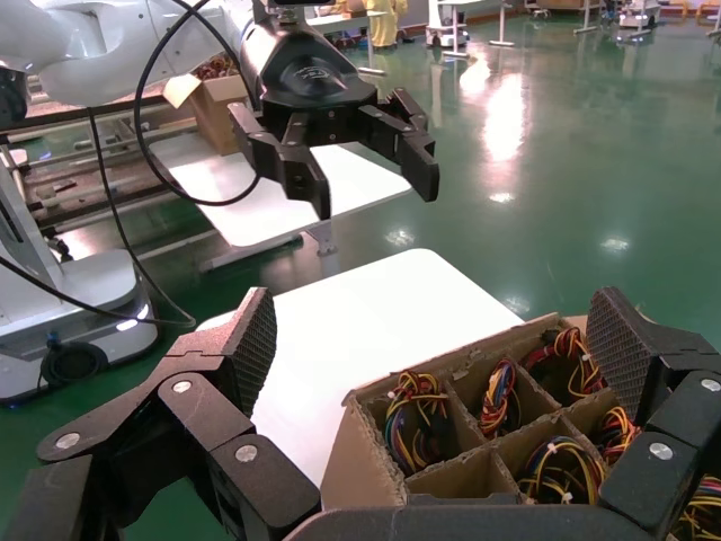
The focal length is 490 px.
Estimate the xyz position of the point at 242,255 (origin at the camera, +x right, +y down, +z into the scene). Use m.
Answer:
(-0.538, -0.070, 2.317)

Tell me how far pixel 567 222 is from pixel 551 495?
210.2 cm

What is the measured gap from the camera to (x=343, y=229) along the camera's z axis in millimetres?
2457

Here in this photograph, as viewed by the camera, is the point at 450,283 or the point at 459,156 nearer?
the point at 450,283

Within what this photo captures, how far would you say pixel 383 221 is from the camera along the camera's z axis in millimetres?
2482

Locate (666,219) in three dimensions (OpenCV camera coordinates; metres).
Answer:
(1.436, -0.242, 2.196)

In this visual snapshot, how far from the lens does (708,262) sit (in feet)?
6.249

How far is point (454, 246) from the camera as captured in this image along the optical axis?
87.76 inches

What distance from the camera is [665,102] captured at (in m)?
3.543

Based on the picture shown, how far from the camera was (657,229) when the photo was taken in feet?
7.041

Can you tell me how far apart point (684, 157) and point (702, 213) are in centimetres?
71.3

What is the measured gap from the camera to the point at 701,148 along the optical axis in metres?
2.811

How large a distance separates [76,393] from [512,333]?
1671 millimetres

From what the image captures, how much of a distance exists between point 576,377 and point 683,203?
7.632ft

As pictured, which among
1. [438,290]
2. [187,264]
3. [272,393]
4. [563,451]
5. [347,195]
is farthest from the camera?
[187,264]

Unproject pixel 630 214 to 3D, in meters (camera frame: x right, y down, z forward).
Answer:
(1.300, -0.270, 2.270)

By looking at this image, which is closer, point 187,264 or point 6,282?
point 6,282

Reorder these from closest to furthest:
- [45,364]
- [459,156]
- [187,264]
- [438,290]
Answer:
[438,290] < [45,364] < [187,264] < [459,156]

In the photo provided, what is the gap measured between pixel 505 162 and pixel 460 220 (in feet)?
2.411

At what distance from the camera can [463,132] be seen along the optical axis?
3357 mm

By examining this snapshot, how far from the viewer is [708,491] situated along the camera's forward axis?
1.092ft

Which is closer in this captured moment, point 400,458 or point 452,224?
point 400,458

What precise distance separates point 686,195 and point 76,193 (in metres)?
2.874
